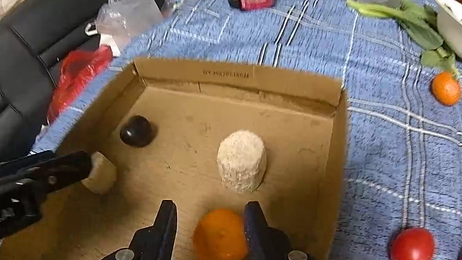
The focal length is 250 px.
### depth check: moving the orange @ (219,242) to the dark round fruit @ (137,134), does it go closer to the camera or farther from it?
farther

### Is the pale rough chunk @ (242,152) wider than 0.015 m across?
yep

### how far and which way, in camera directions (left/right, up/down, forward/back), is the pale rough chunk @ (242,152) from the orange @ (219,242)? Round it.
right by 0.02 m, up by 0.05 m, forward by 0.03 m

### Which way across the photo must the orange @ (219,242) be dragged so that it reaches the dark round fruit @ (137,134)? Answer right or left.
left

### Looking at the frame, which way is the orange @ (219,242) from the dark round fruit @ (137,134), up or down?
down

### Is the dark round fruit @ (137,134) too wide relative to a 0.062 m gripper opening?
nope

